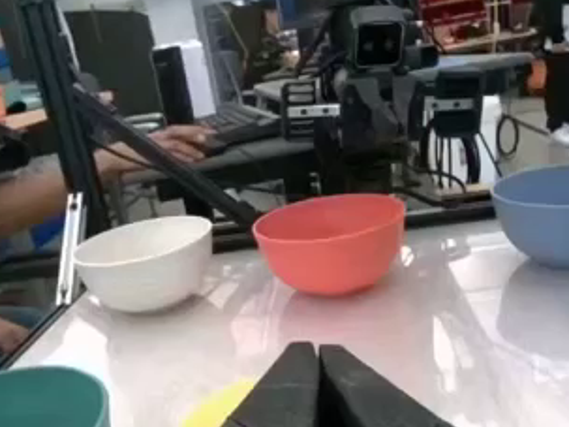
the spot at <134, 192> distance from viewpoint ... 0.89 m
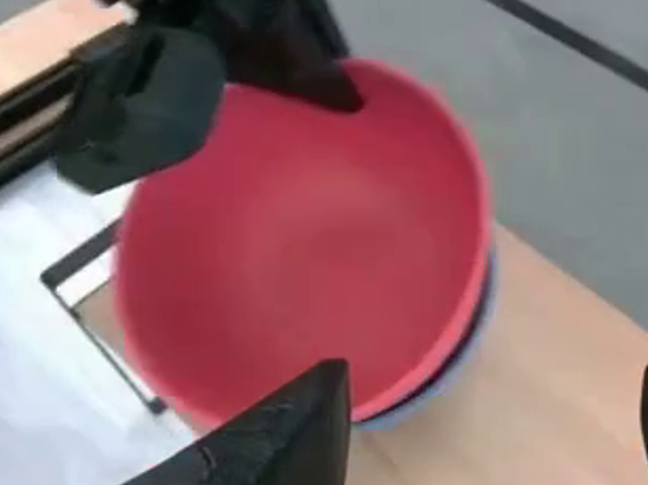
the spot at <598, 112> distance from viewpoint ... 1.70 m
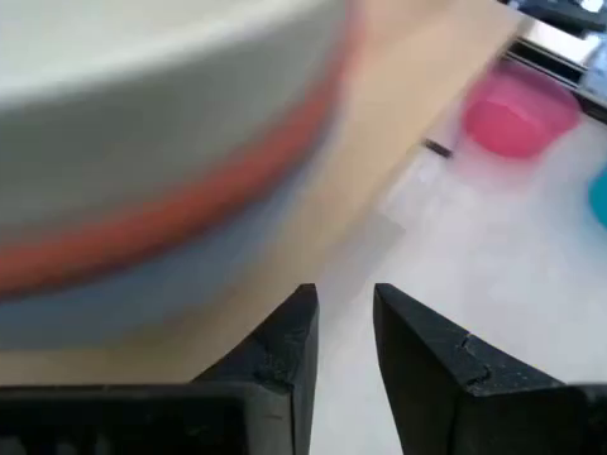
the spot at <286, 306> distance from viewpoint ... 0.09 m
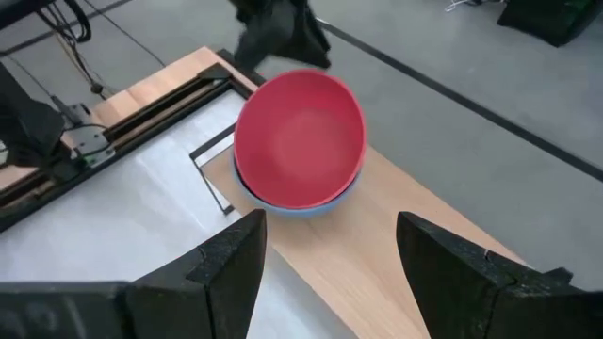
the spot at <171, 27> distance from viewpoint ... 2.15 m
